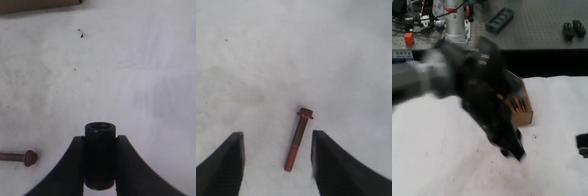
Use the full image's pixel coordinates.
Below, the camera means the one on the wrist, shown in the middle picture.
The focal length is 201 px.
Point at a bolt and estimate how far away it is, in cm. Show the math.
Pixel: (298, 139)
Edge pixels: (283, 166), (307, 109)
Size in the image = √((307 − 283)² + (166 − 109)²) = 62 px
Physical size ≈ 7.5 cm
Distance = focal length × physical size / size in the image = 201 × 7.5 / 62 = 24.3 cm
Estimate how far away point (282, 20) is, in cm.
28.6
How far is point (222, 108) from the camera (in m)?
0.23
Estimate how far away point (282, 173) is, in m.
0.24
